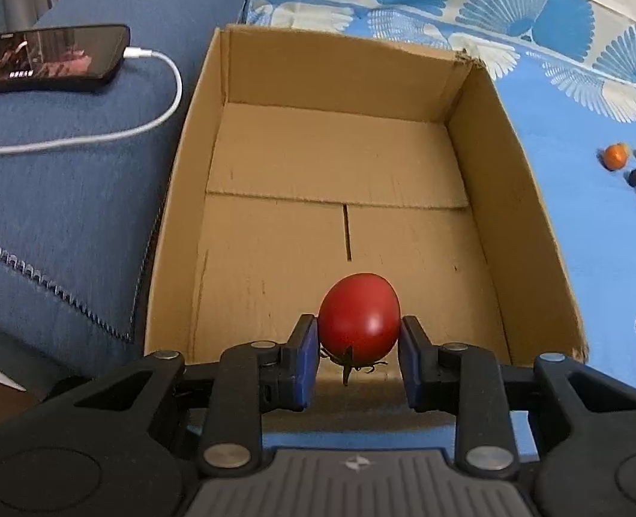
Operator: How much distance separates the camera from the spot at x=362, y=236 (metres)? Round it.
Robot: approx. 0.42 metres
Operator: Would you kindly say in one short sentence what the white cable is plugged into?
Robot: The white cable is plugged into the phone.
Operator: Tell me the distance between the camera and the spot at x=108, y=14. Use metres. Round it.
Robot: approx. 0.35 metres
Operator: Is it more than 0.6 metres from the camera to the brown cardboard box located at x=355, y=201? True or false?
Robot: false
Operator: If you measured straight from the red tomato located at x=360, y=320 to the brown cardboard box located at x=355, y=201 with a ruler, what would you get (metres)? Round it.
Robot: approx. 0.31 metres
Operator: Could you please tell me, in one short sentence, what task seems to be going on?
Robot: The gripper seems to be moving a tomato into or out of a cardboard box.
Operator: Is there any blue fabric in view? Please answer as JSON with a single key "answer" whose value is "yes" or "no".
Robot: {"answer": "yes"}
